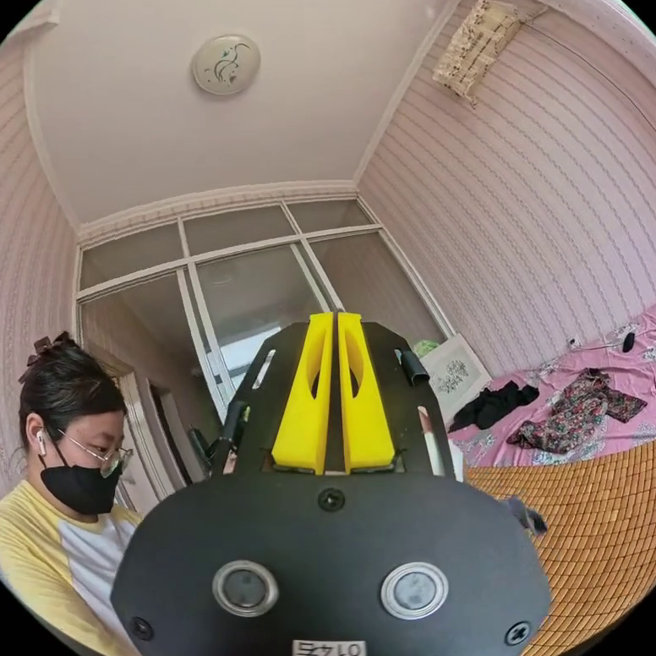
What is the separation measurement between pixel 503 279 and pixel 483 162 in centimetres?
73.1

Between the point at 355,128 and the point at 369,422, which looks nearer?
the point at 369,422

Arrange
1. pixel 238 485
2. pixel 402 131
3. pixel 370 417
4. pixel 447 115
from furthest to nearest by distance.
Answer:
pixel 402 131
pixel 447 115
pixel 370 417
pixel 238 485

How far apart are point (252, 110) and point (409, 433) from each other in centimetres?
176.9

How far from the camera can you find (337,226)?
1.892m

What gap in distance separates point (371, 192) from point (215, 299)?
1.590 metres

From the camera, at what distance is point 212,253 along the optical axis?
1.443 meters

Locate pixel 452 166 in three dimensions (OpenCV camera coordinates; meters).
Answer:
(0.815, -1.039, 1.189)

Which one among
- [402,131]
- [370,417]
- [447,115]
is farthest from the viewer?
[402,131]

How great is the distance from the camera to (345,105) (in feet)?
4.000

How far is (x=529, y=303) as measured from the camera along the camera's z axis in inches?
43.41

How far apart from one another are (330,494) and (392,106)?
2.240 m

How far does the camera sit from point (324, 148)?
154.1cm

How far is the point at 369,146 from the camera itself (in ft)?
5.452

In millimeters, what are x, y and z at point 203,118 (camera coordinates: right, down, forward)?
(-768, -1244, 958)

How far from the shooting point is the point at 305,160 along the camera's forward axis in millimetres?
1590

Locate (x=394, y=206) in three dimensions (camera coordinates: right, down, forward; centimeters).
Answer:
(54.5, -99.2, 173.7)

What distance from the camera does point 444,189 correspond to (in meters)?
1.318

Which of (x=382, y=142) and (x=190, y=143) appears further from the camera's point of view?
(x=382, y=142)

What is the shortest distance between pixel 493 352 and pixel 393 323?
767 mm

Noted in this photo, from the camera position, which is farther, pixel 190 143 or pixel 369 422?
pixel 190 143

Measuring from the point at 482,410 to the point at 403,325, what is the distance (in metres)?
0.833

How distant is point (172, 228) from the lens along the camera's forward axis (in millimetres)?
1469
